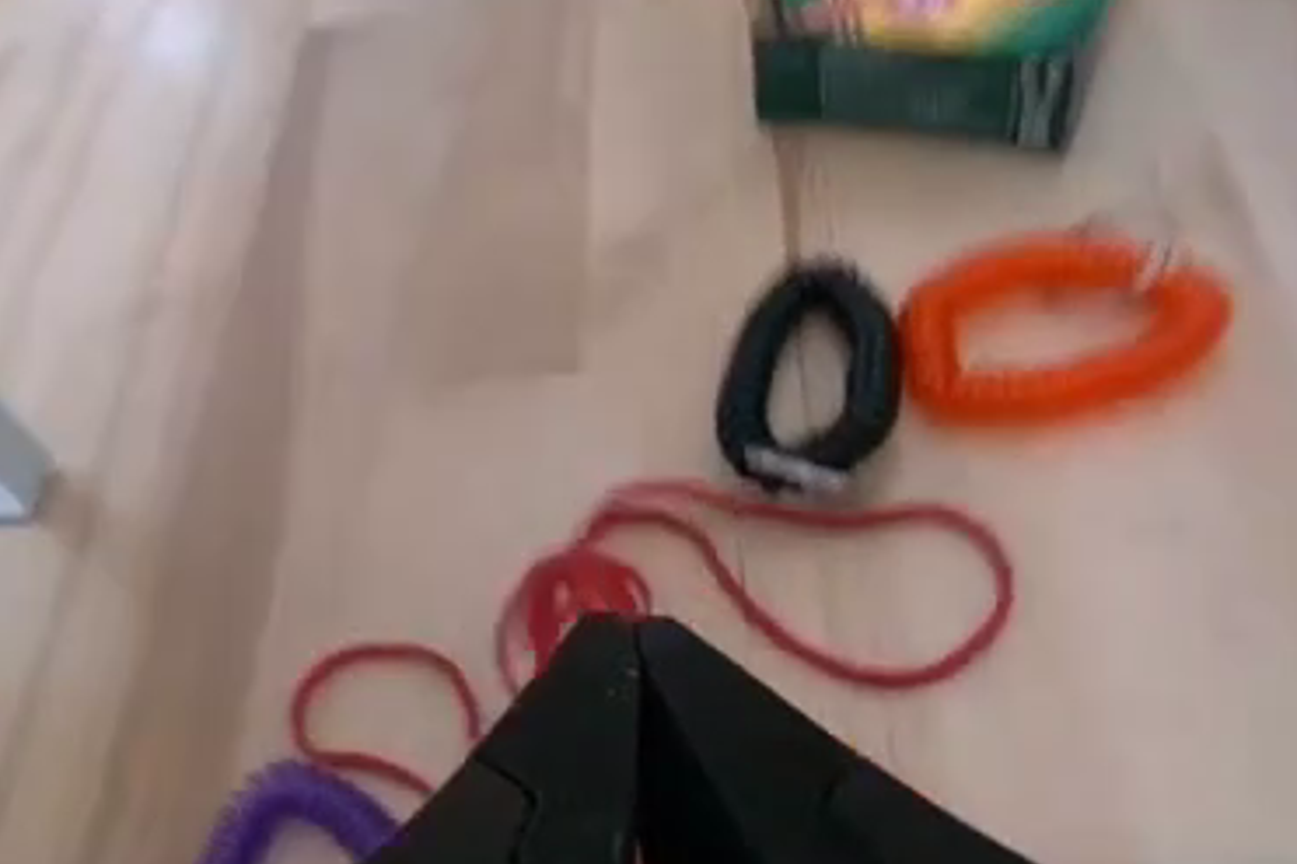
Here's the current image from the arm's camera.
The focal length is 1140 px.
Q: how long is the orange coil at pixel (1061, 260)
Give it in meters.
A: 0.058 m
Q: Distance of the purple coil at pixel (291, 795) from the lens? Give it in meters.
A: 0.201 m
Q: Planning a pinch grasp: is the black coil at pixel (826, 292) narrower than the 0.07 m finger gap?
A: Yep
